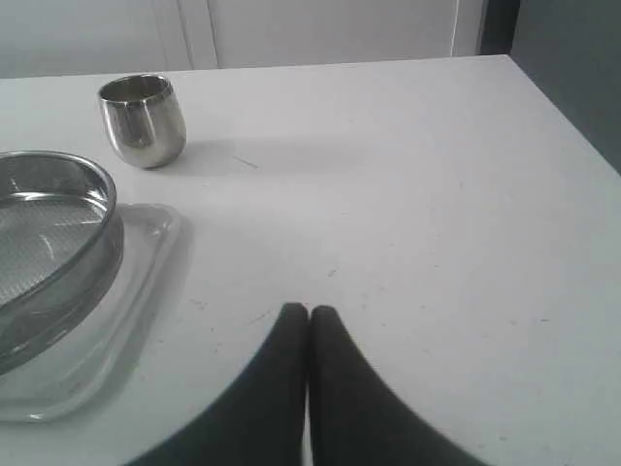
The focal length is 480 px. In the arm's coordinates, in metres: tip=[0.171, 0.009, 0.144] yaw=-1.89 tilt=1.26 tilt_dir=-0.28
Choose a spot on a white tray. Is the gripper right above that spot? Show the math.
White tray: at (146, 290)
Spot straight below the gripper: below the picture
Error right in the picture ≈ -0.138 m
Error up in the picture ≈ 0.171 m
Picture right, in the arm's axes = (cos(yaw), sin(yaw)) = (cos(-1.89), sin(-1.89)) = (-0.314, -0.949)
Picture up, in the arm's axes = (-sin(yaw), cos(yaw)) = (0.949, -0.314)
Move = error right × picture right + error up × picture up = -0.138 × (-0.314, -0.949) + 0.171 × (0.949, -0.314) = (0.206, 0.077) m
Target = tip + move = (0.171, 0.009) + (0.206, 0.077) = (0.377, 0.086) m
Length of the move = √(0.206² + 0.077²) = 0.220 m
Lined up (within 0.02 m)? 0.220 ≥ 0.02, so no
